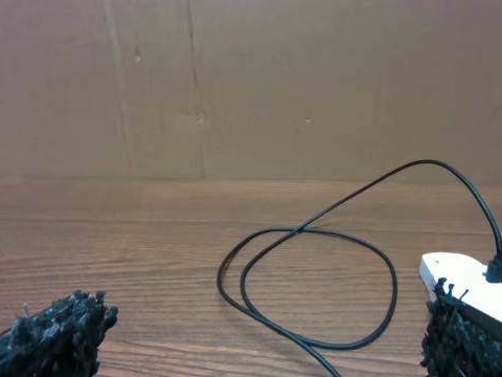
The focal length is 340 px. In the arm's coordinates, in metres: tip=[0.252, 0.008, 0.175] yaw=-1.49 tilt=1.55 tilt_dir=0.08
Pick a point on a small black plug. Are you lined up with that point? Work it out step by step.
Small black plug: pixel (496, 272)
Spot straight below the gripper: below the picture
Gap right in the picture ≈ 0.190 m
Gap up in the picture ≈ 0.158 m
Picture right, in the arm's axes = (cos(yaw), sin(yaw)) = (cos(-1.49), sin(-1.49)) = (0.081, -0.997)
Picture up, in the arm's axes = (-sin(yaw), cos(yaw)) = (0.997, 0.081)
Move = gap right · picture right + gap up · picture up = 0.190 · (0.081, -0.997) + 0.158 · (0.997, 0.081) = (0.173, -0.177) m
Goal = tip + move = (0.252, 0.008) + (0.173, -0.177) = (0.425, -0.169) m
Distance to move = √(0.173² + (-0.177)²) = 0.248 m
Lined up (within 0.02 m)? 0.248 ≥ 0.02, so no
